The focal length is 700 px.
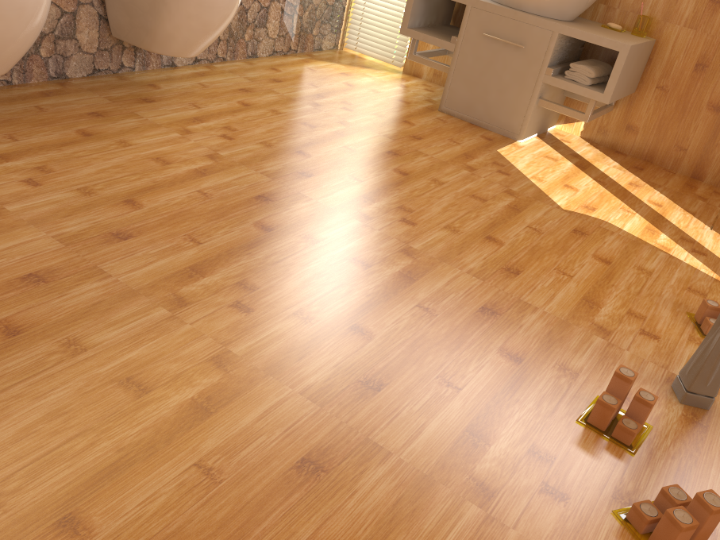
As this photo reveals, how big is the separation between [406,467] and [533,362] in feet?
1.86

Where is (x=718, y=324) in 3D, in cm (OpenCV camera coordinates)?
(87, 13, 171)

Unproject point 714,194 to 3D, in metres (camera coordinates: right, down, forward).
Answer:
(1.70, -0.36, 3.40)

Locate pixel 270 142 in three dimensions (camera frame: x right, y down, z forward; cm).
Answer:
(-35, -50, 277)

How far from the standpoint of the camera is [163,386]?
1.43 metres

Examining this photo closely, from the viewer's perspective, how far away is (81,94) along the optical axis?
2.80 m

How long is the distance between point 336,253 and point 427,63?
193 centimetres

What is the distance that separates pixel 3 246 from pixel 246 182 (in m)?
0.85

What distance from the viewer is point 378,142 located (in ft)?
9.99

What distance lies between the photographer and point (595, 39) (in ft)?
10.4

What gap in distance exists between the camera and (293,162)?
2.64 metres

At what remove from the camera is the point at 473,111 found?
3.58 meters

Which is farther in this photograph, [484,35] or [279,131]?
[484,35]

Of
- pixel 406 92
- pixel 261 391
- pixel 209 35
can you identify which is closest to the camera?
pixel 261 391

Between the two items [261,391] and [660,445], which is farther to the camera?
[660,445]

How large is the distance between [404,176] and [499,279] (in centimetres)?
76

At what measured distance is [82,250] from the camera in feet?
5.94

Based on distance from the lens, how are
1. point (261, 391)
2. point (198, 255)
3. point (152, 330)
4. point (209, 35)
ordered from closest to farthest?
point (261, 391)
point (152, 330)
point (198, 255)
point (209, 35)

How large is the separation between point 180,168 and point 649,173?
2.32 meters

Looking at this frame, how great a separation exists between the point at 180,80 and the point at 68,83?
52cm

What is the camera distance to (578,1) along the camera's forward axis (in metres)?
3.27

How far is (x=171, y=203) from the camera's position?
2142mm
